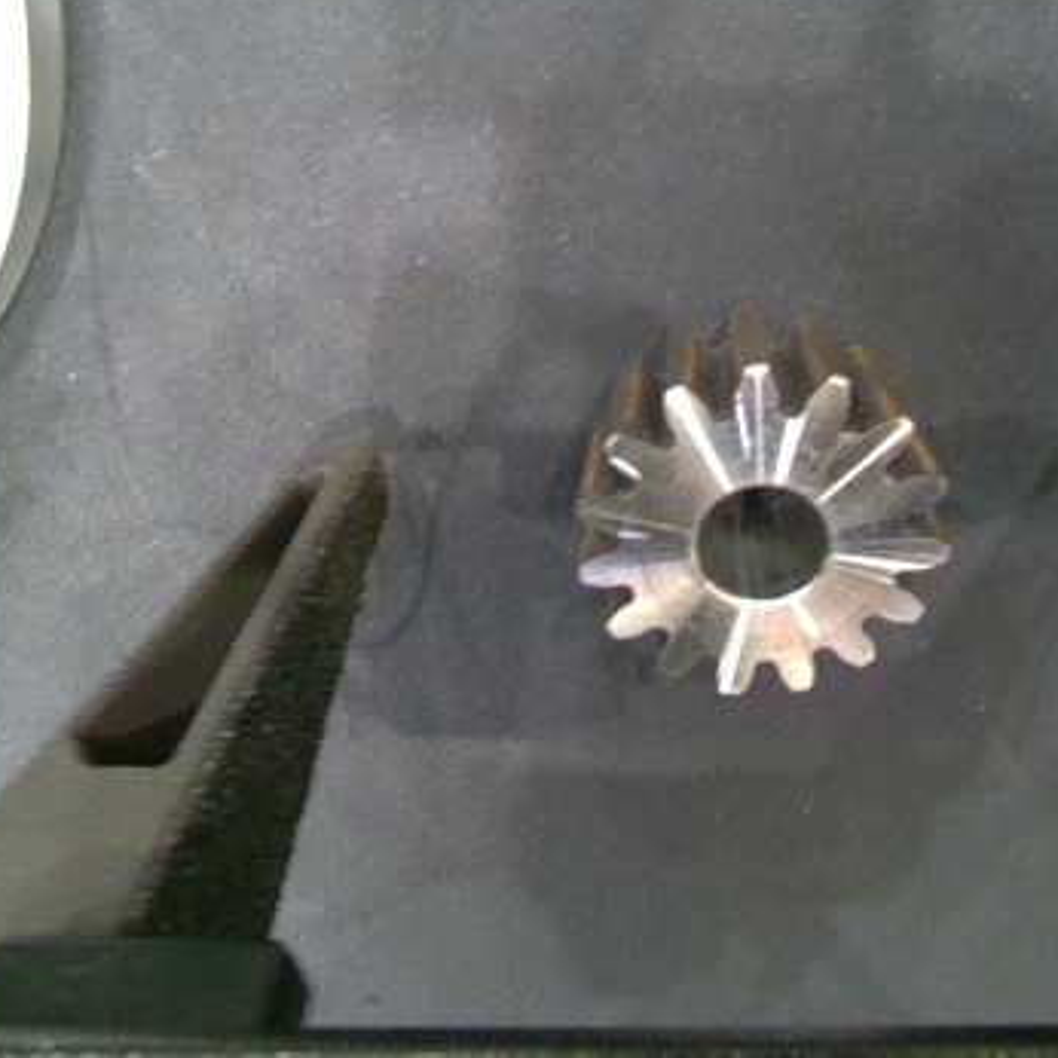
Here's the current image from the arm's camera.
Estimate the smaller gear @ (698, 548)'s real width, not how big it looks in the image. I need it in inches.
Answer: approx. 1.5 inches
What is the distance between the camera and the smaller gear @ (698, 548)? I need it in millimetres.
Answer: approx. 107 millimetres
